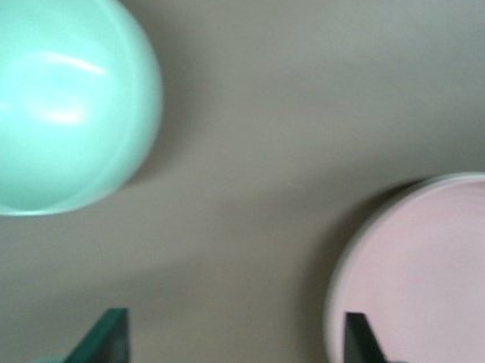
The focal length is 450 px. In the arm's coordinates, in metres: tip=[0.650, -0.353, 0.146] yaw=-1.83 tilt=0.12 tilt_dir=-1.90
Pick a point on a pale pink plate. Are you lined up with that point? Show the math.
Pale pink plate: at (470, 275)
Where the gripper would land: (223, 245)
Gap right in the image ≈ 0.175 m
Gap up in the image ≈ -0.029 m
Image right, in the arm's axes = (cos(yaw), sin(yaw)) = (cos(-1.83), sin(-1.83)) = (-0.256, -0.967)
Image up, in the arm's axes = (-sin(yaw), cos(yaw)) = (0.967, -0.256)
Move = gap right × image right + gap up × image up = 0.175 × (-0.256, -0.967) + (-0.029) × (0.967, -0.256) = (-0.073, -0.162) m
New position = tip + move = (0.650, -0.353) + (-0.073, -0.162) = (0.577, -0.515) m
Length of the move = √((-0.073)² + (-0.162)²) = 0.178 m
Lined up (within 0.02 m)? 0.178 ≥ 0.02, so no
